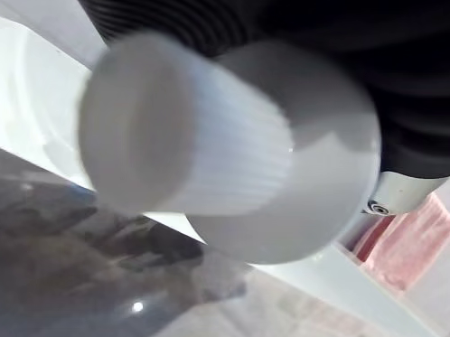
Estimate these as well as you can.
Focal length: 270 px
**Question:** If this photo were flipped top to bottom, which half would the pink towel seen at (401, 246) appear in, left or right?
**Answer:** right

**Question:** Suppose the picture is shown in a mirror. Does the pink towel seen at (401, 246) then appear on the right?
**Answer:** no

